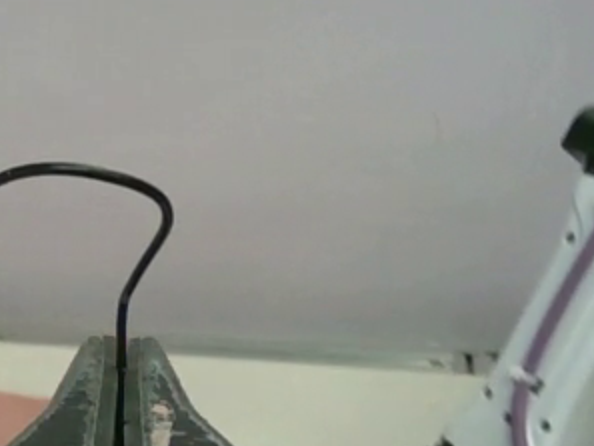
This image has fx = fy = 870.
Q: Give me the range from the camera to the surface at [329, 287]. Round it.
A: The depth is 40 inches.
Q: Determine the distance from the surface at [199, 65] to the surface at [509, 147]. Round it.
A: Looks like 12 inches.
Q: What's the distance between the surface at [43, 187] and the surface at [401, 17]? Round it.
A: Around 18 inches, point to point.
